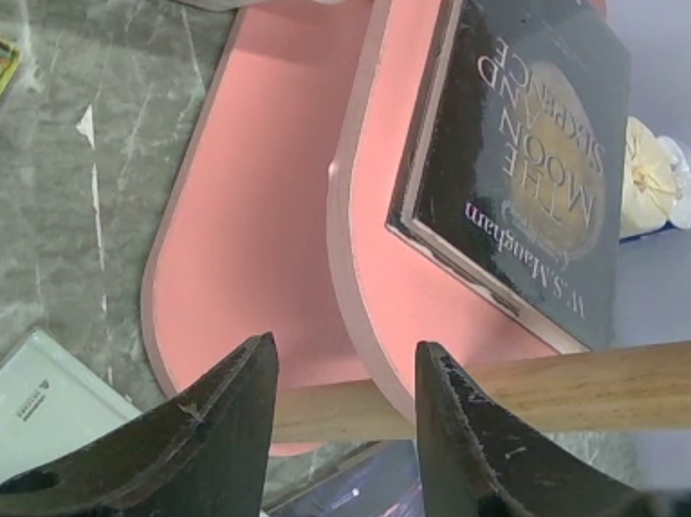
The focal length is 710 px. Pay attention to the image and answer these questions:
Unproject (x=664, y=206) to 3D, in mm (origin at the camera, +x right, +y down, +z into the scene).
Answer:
(317, -52, 687)

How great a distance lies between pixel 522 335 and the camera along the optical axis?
0.34m

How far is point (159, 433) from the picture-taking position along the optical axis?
93 mm

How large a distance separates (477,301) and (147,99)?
0.26 meters

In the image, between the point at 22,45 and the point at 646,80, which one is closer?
the point at 22,45

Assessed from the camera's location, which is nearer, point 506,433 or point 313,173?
point 506,433

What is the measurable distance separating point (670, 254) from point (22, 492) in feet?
2.75

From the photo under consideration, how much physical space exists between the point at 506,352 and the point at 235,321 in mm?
175

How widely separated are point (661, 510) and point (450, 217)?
0.853 ft

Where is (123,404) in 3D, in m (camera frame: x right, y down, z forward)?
(-0.115, 0.076, 0.368)

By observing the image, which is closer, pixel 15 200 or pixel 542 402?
pixel 542 402

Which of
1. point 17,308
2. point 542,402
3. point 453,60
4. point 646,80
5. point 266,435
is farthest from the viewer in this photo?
point 646,80

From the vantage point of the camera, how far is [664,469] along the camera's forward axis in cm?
79.4

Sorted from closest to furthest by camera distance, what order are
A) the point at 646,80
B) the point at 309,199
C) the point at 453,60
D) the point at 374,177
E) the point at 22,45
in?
1. the point at 374,177
2. the point at 453,60
3. the point at 22,45
4. the point at 309,199
5. the point at 646,80

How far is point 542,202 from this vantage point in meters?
0.34

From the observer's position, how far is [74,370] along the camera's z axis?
0.36 meters

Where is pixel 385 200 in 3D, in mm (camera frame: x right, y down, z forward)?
(17, -24, 292)

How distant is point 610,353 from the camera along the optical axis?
25.1cm

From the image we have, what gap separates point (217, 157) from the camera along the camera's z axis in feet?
1.47

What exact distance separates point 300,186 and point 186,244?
0.10m

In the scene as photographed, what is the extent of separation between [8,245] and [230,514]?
12.60 inches

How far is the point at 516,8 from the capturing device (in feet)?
1.18

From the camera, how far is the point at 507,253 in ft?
1.02
